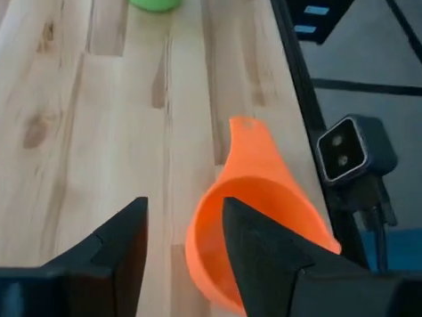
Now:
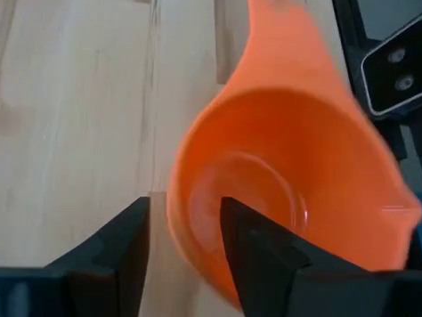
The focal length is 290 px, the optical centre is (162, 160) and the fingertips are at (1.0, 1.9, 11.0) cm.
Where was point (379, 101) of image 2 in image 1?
[331, 170]
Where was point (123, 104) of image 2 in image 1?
[150, 182]
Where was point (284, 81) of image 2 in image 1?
[254, 174]
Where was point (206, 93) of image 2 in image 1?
[208, 171]
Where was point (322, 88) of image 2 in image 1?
[278, 177]
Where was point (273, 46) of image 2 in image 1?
[247, 151]
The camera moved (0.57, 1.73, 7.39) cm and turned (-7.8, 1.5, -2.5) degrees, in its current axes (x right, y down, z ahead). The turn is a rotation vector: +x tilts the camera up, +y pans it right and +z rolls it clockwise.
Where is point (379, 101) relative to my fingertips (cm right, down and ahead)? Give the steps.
In image 1: (331, 170)
Lens distortion: small
Without the rotation = (331, 170) rotated by (7.8, -1.5, 2.5) degrees = (322, 138)
Disparity in x = 322 - 379 = -57 px
Pixels from centre = 322 - 162 = 160 px
Depth = (focal length · move right - pixels from centre · move ahead) / disparity = (290 · 0.57 - 160 · 7.39) / (-57) = (165.3 - 1182.4) / (-57) = -1017.1 / (-57) = 17.8 cm
Right of the camera ≈ 13.5 cm
Down from the camera ≈ -3.8 cm
From the fingertips = (right, down, depth) - fingertips = (13.5, -3.8, 17.8) - (1.0, 1.9, 11.0) = (12.5, -5.7, 6.8) cm
Between the fingers? no
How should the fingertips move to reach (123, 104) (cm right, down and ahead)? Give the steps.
In image 1: (150, 182)
Lens distortion: small
Without the rotation = (150, 182) rotated by (7.8, -1.5, 2.5) degrees = (142, 142)
Disparity in y = 142 - 104 = 38 px
Pixels from centre = 142 - 160 = -18 px
Depth = (focal length · move down - pixels from centre · move ahead) / disparity = (290 · 1.73 - (-18) · 7.39) / 38 = (501.7 - (-133.02)) / 38 = 634.72 / 38 = 16.7 cm
Right of the camera = (x - centre x) · depth / focal length = (123 - 162) · 16.7 / 290 = -2.2 cm
Down from the camera = (y - centre y) · depth / focal length = (104 - 160) · 16.7 / 290 = -3.2 cm
From the fingertips = (right, down, depth) - fingertips = (-2.2, -3.2, 16.7) - (1.0, 1.9, 11.0) = (-3.2, -5.1, 5.7) cm
Between the fingers? no
